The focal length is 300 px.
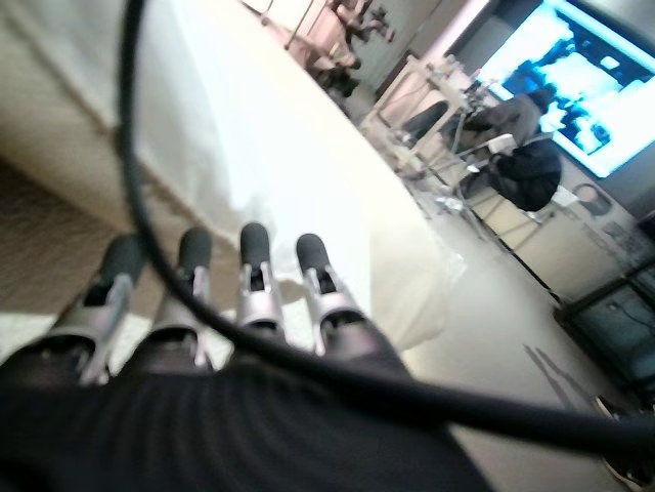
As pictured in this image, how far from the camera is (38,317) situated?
7.09 inches

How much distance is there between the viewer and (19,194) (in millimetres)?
191

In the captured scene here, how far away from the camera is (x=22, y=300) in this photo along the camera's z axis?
0.584 feet

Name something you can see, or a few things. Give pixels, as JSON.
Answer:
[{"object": "bright screen", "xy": [573, 72]}]

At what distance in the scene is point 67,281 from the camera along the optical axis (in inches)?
7.63
